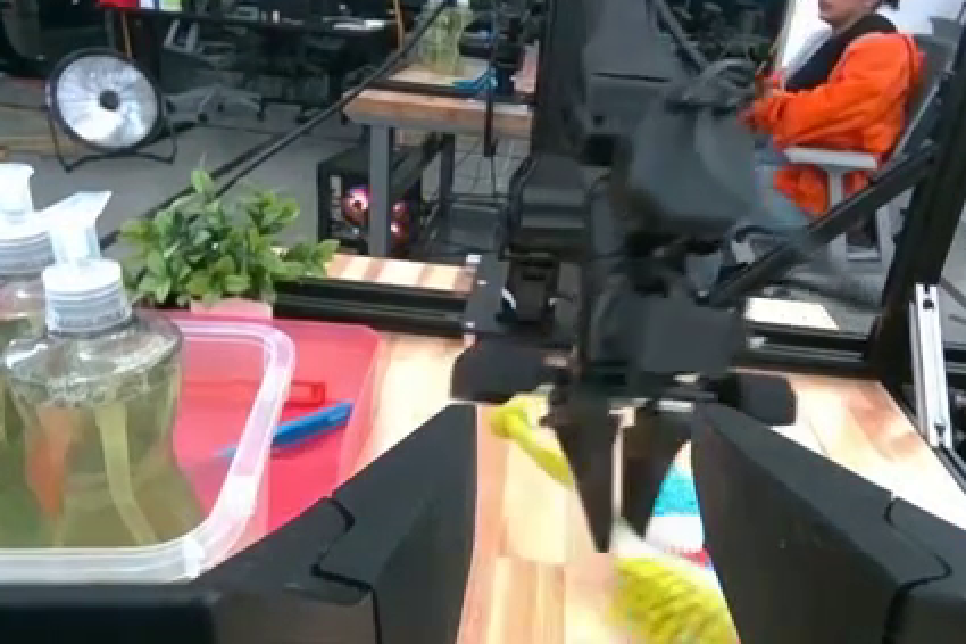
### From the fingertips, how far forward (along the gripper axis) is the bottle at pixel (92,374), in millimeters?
131

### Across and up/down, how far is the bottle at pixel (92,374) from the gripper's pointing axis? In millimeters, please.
left: 158, down: 50

